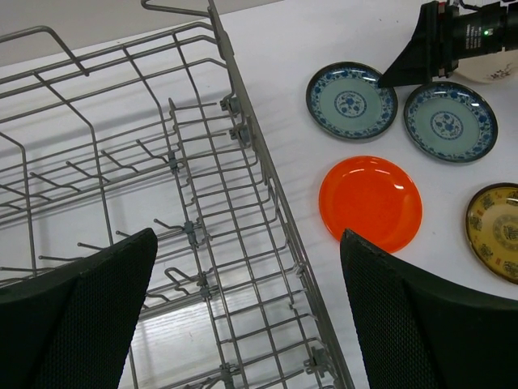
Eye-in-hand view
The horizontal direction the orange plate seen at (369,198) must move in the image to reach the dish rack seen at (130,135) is left.
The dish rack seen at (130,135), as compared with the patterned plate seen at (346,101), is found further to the left in the image.
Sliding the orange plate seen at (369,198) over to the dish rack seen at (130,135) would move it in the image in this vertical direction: up.
